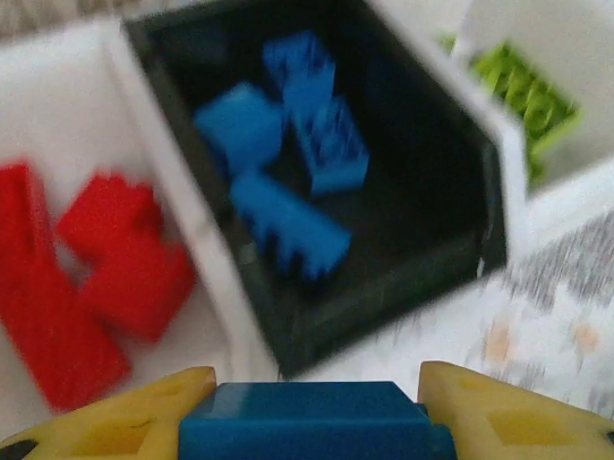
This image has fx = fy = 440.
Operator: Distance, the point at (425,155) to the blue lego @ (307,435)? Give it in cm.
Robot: 17.4 centimetres
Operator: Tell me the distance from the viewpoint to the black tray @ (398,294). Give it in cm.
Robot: 19.2 centimetres
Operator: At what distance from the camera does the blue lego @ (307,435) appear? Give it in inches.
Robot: 2.6 inches
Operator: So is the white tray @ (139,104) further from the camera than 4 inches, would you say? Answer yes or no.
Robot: yes
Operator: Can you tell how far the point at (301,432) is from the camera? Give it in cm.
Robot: 6.6 centimetres
